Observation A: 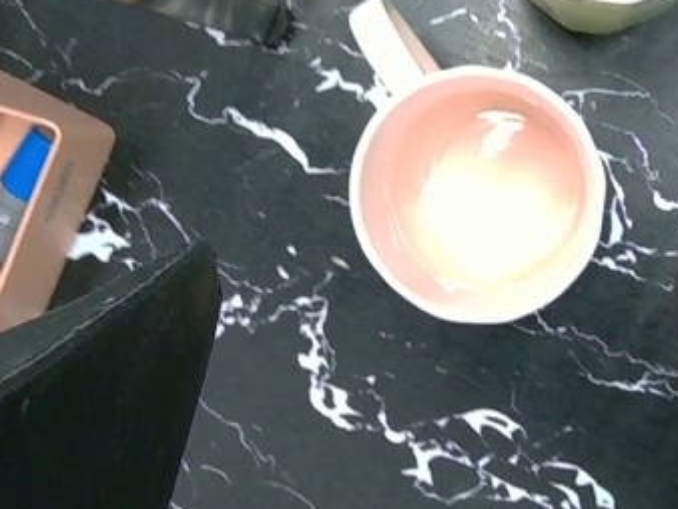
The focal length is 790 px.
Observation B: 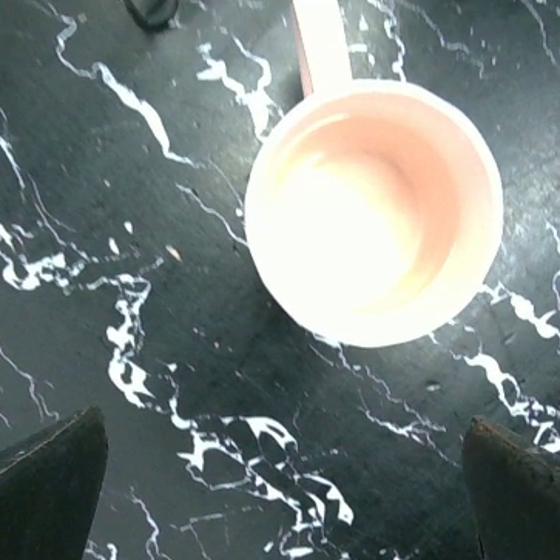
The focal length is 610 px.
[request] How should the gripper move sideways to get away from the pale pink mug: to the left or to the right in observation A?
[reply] Left
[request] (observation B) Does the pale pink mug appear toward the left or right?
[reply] Right
